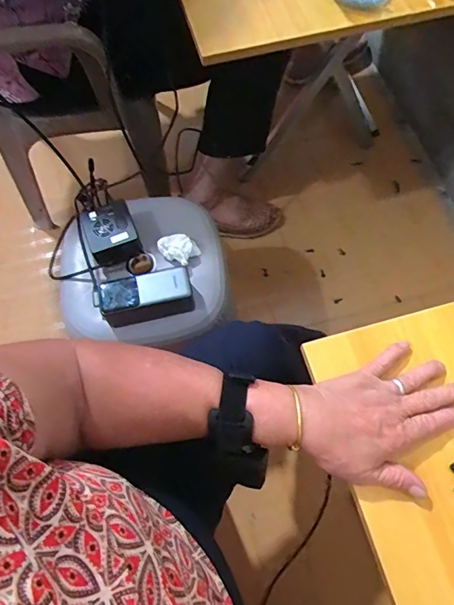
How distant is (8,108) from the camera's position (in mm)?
638

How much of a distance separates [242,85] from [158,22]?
0.242 meters

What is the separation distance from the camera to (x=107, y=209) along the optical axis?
2.050ft

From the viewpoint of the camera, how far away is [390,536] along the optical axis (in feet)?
1.132

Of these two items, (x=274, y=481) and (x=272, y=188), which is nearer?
(x=274, y=481)

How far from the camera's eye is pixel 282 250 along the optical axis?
0.959 m

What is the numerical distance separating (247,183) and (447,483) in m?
0.791

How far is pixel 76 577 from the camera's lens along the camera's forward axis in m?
0.203

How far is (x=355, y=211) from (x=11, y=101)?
724mm

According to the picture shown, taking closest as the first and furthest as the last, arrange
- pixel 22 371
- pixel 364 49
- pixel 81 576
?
pixel 81 576, pixel 22 371, pixel 364 49

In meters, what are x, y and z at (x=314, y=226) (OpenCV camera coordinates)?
(0.200, -0.173, 0.970)

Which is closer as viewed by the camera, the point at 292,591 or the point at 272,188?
the point at 292,591

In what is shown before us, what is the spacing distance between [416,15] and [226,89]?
342 millimetres

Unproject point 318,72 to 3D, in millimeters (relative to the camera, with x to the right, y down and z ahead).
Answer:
(178, -447, 826)

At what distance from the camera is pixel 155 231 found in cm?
69.6

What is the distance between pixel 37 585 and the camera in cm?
18.2

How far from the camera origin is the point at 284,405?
33.6 cm

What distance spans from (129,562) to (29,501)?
6.7cm

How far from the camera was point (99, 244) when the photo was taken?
0.604 metres

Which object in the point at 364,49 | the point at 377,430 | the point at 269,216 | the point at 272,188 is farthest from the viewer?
the point at 364,49

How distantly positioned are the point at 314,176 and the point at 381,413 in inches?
33.46

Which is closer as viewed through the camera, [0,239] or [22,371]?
[22,371]

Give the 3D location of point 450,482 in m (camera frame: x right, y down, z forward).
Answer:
(0.185, 0.149, 0.354)
